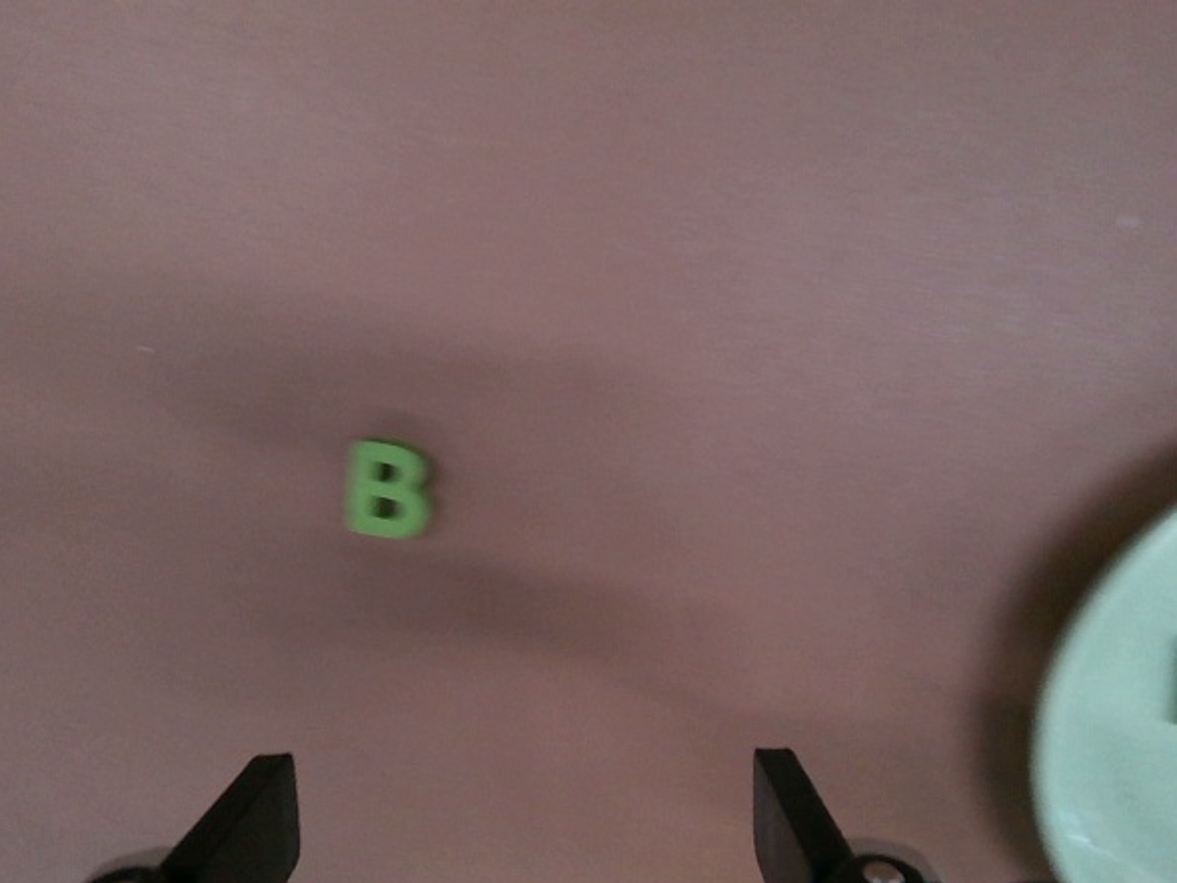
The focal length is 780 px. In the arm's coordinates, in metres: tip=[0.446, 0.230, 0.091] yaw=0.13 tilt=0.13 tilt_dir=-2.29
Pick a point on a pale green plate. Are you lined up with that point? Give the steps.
Pale green plate: pixel (1120, 770)
Going straight down, the gripper lands at: (568, 605)
Gap right in the picture ≈ 0.179 m
Gap up in the picture ≈ -0.051 m
Picture right, in the arm's axes = (cos(yaw), sin(yaw)) = (cos(0.13), sin(0.13)) = (0.992, 0.130)
Picture up, in the arm's axes = (-sin(yaw), cos(yaw)) = (-0.130, 0.992)
Move = gap right × picture right + gap up × picture up = 0.179 × (0.992, 0.130) + (-0.051) × (-0.130, 0.992) = (0.184, -0.027) m
Goal = tip + move = (0.446, 0.230) + (0.184, -0.027) = (0.630, 0.203) m
Length of the move = √(0.184² + (-0.027)²) = 0.186 m
Lined up (within 0.02 m)? 0.186 ≥ 0.02, so no
